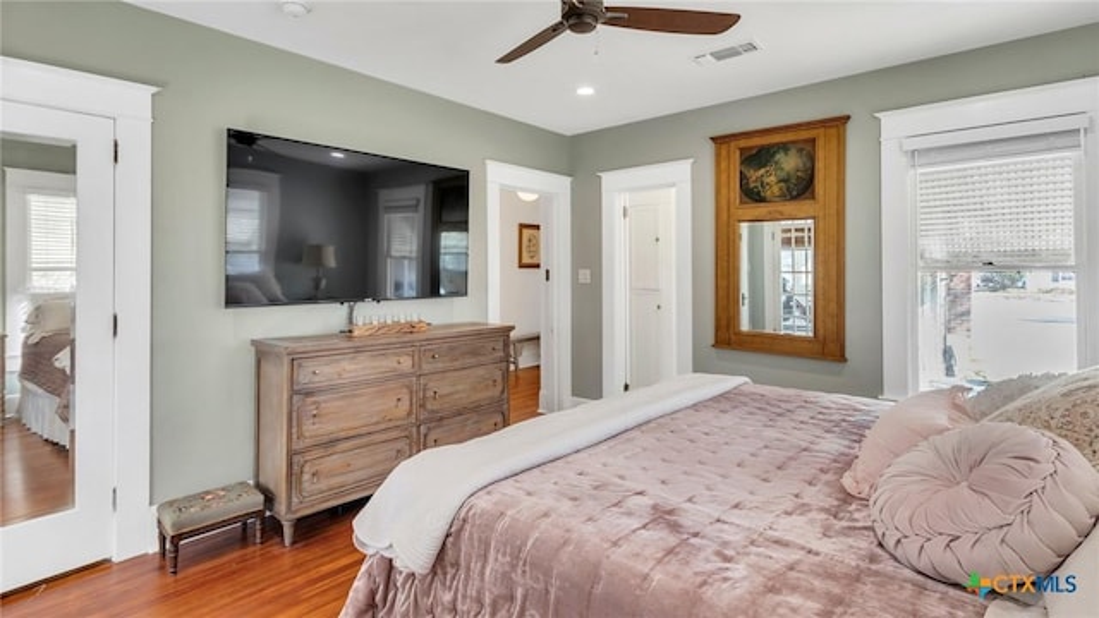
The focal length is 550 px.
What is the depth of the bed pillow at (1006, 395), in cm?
169.9
